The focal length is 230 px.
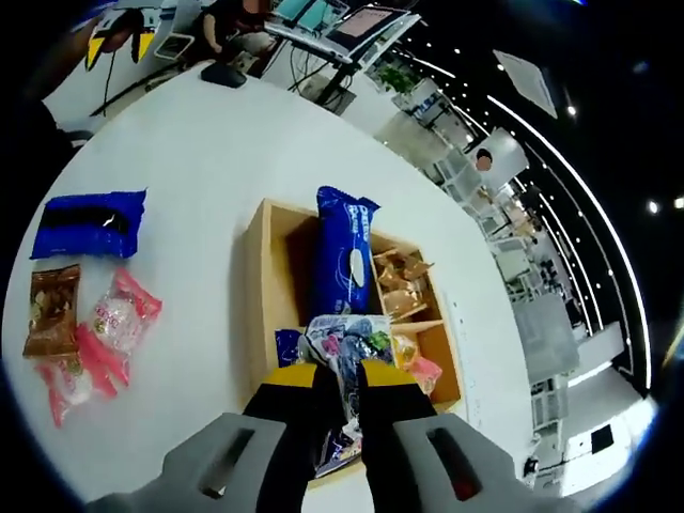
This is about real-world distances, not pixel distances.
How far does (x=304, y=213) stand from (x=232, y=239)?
0.07 metres

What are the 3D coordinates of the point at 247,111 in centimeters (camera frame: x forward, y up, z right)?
(28.7, 24.2, -15.1)

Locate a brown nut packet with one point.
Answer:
(51, 310)

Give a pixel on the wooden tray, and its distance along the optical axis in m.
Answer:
[254, 290], 0.138 m

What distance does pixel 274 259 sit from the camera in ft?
0.63

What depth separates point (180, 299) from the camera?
130 mm

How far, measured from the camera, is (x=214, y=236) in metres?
0.17

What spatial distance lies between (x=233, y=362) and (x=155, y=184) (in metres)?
0.17

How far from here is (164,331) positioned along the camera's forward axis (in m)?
0.11

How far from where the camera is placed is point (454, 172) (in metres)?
2.54

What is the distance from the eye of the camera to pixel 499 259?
13.421 feet

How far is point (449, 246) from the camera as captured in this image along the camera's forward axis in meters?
0.49

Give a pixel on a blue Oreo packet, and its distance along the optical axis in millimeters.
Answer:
(342, 257), 166 millimeters

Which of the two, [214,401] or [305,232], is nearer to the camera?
[214,401]

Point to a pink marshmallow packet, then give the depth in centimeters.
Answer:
[423, 373], 17.6 centimeters

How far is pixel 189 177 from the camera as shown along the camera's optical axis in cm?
17.7

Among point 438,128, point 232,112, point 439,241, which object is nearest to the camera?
point 232,112

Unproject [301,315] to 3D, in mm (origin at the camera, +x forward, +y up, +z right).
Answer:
(180, -46, -31)

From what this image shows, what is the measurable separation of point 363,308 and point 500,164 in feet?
18.11

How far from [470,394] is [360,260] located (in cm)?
31.1

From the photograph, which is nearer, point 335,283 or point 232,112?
point 335,283

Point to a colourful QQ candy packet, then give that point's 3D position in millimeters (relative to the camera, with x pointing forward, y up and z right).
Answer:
(346, 340), at (123, -46, 4)
